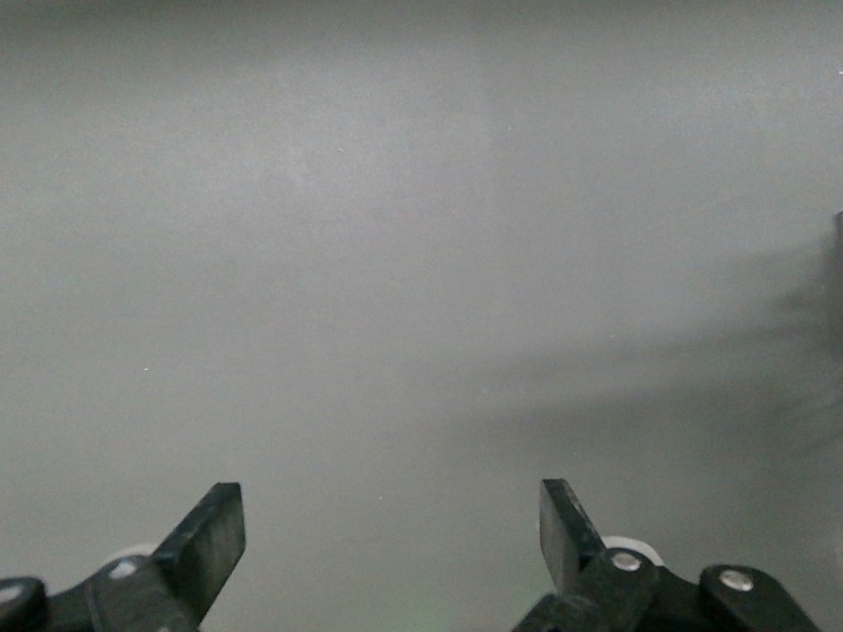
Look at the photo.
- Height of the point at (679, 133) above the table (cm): 0
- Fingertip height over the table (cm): 42
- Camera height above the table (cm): 58
